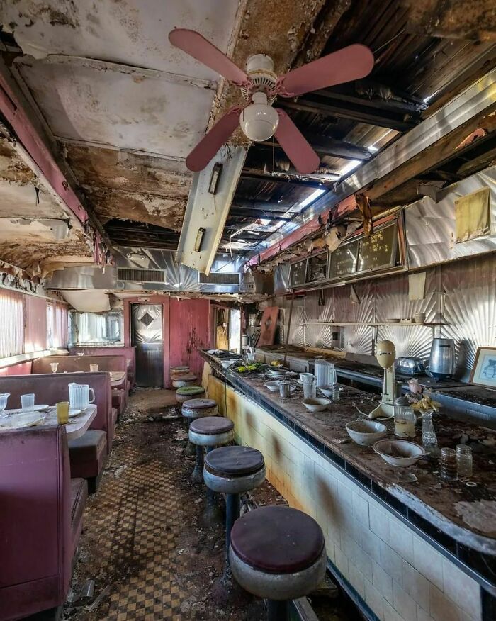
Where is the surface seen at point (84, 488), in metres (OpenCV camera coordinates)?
(-1.41, 1.53, 2.63)

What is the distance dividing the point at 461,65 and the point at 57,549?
3.99m

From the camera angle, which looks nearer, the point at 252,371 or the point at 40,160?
the point at 40,160

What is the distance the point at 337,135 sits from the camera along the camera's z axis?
283 centimetres

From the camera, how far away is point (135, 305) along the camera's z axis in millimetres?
8812

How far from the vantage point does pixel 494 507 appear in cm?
108

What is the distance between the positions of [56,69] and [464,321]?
397 cm

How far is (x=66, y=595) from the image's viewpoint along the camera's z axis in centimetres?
193

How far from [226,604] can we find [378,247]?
11.9ft

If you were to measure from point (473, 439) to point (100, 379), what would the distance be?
12.6 ft

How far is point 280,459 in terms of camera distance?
267cm

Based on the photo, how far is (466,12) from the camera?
131cm

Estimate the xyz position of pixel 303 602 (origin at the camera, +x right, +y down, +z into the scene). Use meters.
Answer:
(0.29, 1.50, 1.57)

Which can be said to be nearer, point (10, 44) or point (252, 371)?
point (10, 44)

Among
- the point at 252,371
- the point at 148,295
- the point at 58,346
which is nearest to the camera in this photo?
the point at 252,371

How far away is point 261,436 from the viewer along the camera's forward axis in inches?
124

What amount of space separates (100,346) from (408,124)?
8339 mm

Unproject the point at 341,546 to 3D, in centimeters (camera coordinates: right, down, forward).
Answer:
(54, 138, 178)

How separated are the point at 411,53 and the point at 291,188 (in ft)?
6.63

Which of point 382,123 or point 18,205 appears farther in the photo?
point 18,205

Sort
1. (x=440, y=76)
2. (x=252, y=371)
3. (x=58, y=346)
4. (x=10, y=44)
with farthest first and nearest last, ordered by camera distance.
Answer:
(x=58, y=346)
(x=252, y=371)
(x=440, y=76)
(x=10, y=44)

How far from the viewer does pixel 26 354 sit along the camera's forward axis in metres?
5.25

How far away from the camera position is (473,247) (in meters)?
2.59
